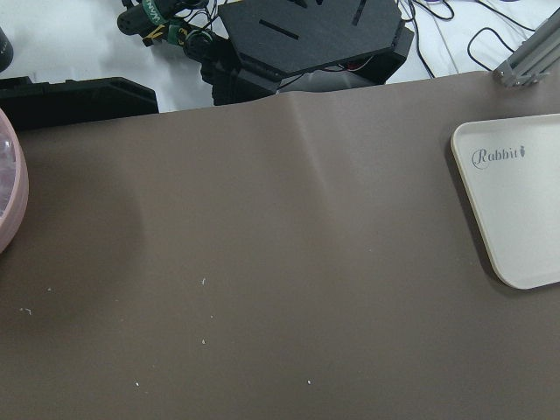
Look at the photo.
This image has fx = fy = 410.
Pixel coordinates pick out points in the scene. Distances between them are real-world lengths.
measured distance point 14,56 to point 149,315 ... 0.44 m
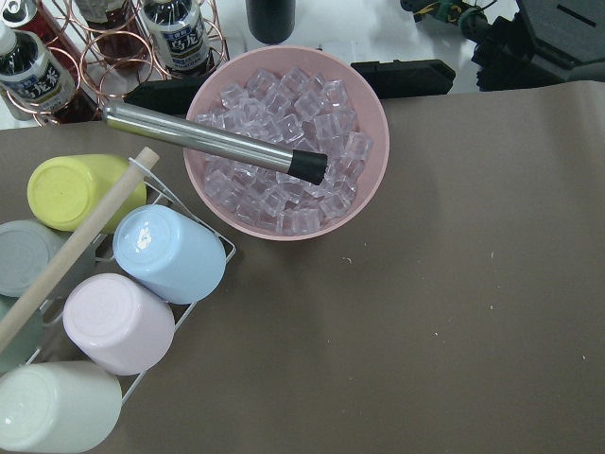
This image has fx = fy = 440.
measured distance point 459,148 to point 2,23 ... 0.50 m
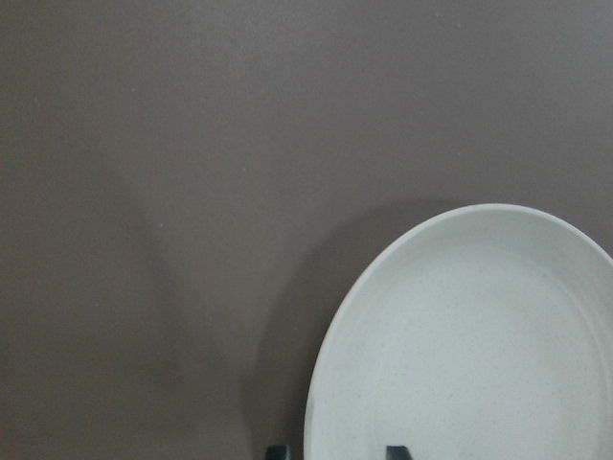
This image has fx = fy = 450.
measured distance point 450,42 to point 369,342 ... 0.18 m
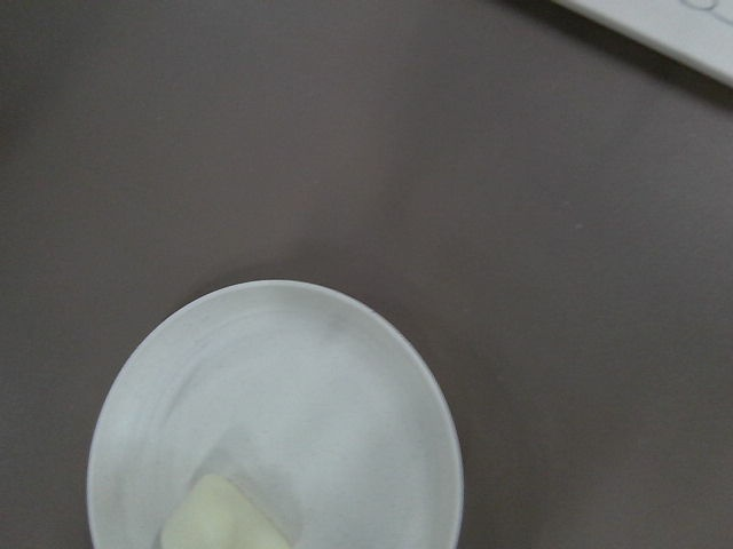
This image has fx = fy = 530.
measured distance point 53,104 to point 657,428 ... 0.42 m
